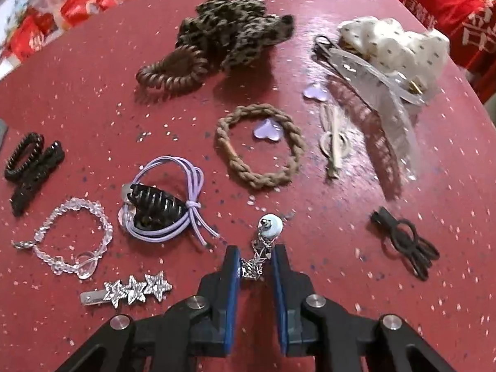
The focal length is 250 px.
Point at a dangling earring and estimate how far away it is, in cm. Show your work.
Position in the image: (260, 251)
Edges: (248, 278), (275, 215)
Size in pixels = sqrt((275 - 248)**2 + (278 - 215)**2) = 69 px
Actual size ~ 3.7 cm
Depth = focal length * actual size / size in pixels = 250 * 3.7 / 69 = 13.4 cm
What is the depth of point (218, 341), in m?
0.07
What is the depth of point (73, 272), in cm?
13.6
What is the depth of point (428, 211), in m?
0.13
